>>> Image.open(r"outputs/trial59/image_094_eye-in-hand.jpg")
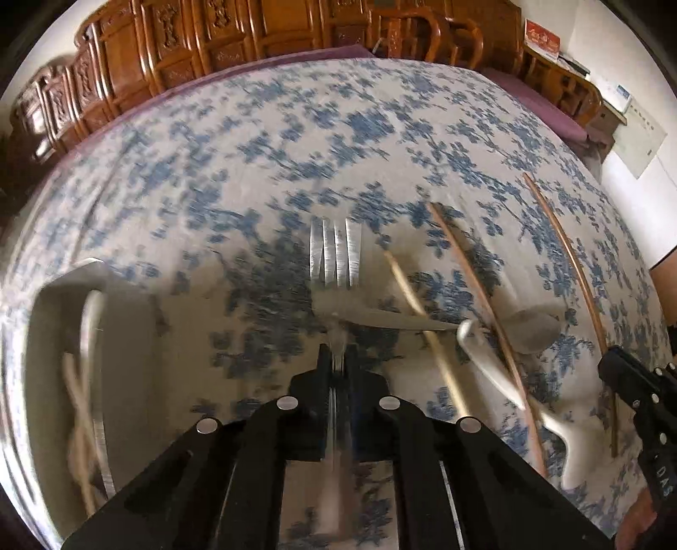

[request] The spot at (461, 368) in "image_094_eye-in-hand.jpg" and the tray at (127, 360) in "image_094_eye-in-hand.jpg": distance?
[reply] Roughly 18.3 centimetres in a straight line.
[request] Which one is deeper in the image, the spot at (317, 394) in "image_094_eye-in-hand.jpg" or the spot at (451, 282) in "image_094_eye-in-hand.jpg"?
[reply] My answer is the spot at (451, 282) in "image_094_eye-in-hand.jpg".
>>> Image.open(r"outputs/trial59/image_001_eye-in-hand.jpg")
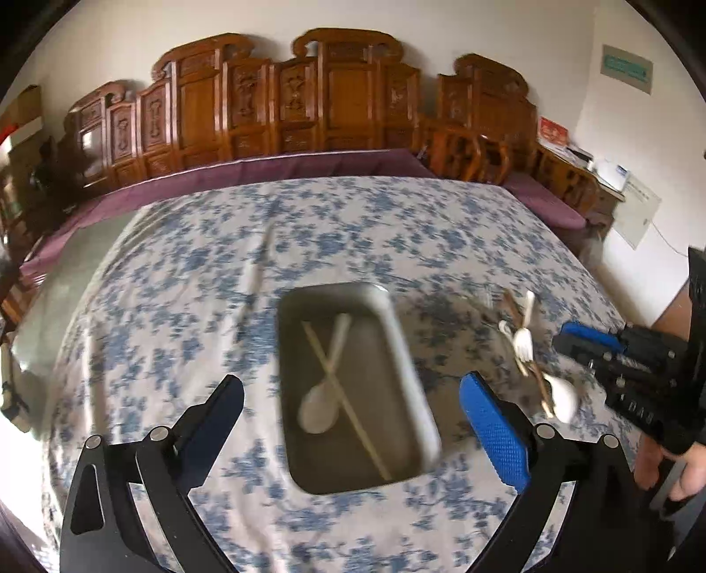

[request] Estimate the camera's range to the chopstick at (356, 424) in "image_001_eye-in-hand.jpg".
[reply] 24.8 centimetres, roughly.
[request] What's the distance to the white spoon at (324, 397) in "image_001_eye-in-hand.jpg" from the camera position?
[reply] I'd estimate 26.3 centimetres.
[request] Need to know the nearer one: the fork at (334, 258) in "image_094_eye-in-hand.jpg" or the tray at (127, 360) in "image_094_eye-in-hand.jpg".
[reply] It looks like the tray is nearer.
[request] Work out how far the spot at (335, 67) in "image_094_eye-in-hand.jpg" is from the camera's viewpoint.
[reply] That's 32.5 centimetres.
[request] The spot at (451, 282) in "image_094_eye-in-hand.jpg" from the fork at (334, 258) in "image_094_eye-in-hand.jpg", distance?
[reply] About 7.4 centimetres apart.
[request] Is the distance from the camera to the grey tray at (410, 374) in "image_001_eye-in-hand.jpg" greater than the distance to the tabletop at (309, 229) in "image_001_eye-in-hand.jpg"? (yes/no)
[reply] no
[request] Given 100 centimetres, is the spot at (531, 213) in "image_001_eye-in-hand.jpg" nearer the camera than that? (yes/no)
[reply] yes
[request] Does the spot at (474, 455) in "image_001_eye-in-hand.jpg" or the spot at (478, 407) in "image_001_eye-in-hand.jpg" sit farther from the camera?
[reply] The spot at (474, 455) in "image_001_eye-in-hand.jpg" is deeper.
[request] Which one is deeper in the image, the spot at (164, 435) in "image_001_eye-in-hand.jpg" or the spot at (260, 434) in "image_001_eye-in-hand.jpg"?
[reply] The spot at (260, 434) in "image_001_eye-in-hand.jpg", by depth.
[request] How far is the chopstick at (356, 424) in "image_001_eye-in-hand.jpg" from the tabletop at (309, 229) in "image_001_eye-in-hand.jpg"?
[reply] Roughly 33.8 centimetres in a straight line.
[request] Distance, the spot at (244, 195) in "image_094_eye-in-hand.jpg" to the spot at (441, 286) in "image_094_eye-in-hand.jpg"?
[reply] Just about 15.9 centimetres.
